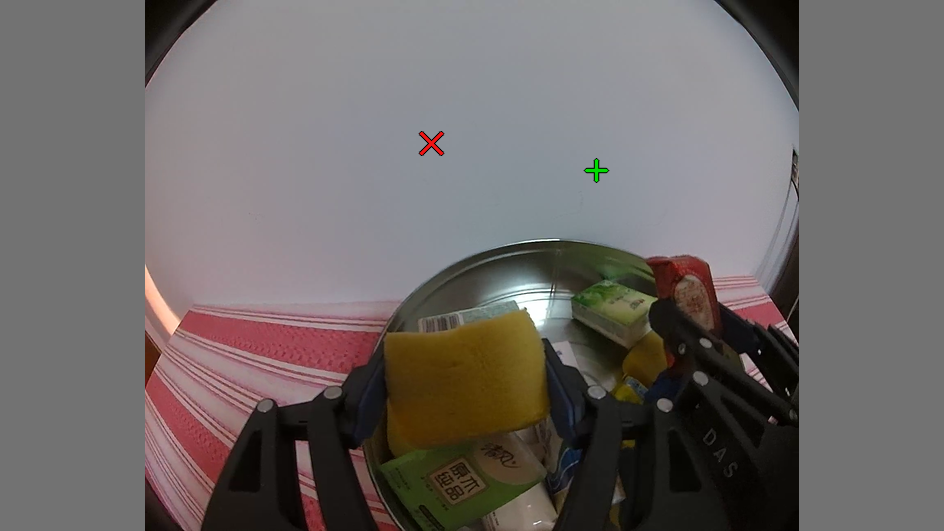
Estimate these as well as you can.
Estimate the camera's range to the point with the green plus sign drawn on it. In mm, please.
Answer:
Approximately 182 millimetres.
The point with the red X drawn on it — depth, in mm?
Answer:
Approximately 173 millimetres.
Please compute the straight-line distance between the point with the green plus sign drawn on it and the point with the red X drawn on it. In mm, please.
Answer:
Approximately 140 millimetres.
